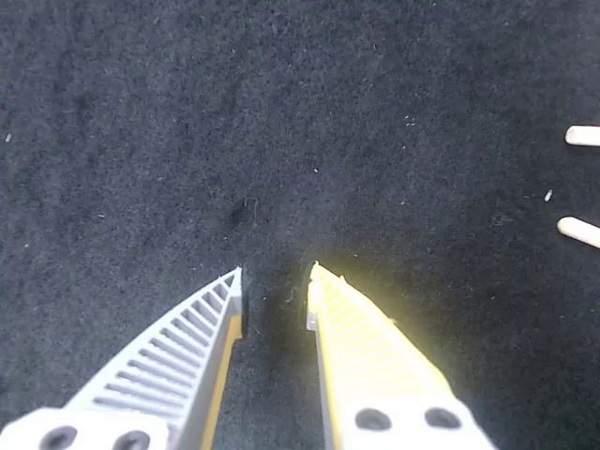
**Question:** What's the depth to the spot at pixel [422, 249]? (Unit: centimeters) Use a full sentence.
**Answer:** From where the picture was taken, the spot at pixel [422, 249] is about 13.9 cm away.

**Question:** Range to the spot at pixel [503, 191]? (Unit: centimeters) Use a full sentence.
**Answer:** In this image, the depth of the spot at pixel [503, 191] is roughly 13.9 cm.

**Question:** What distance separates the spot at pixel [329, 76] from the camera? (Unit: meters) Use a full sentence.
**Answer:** The distance between the lens and the spot at pixel [329, 76] is 0.140 m.

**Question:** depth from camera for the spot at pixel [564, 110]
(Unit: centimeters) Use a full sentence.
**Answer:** From the viewpoint of this photo, the spot at pixel [564, 110] is 13.9 cm away.

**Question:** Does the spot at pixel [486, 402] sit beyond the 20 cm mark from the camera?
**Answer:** No.

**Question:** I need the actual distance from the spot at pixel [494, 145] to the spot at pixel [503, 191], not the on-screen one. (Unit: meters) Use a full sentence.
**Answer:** A string stretched from the spot at pixel [494, 145] to the spot at pixel [503, 191] would measure 0.015 m.

